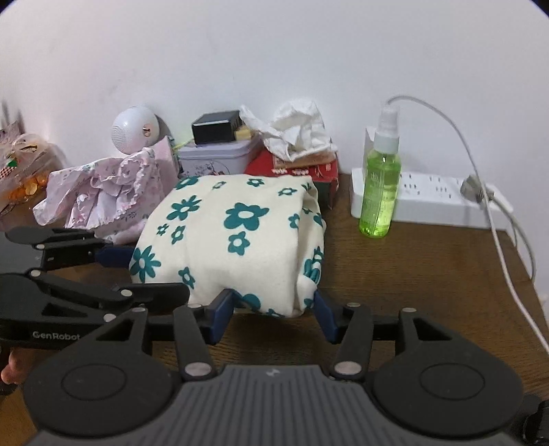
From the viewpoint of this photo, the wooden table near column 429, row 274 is 7 in away.
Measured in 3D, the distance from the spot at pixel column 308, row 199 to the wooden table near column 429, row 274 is 5 in.
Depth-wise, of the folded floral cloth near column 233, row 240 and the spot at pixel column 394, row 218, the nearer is the folded floral cloth near column 233, row 240.
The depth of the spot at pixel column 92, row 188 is 9 in.
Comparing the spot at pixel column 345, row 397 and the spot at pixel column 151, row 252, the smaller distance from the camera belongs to the spot at pixel column 345, row 397.
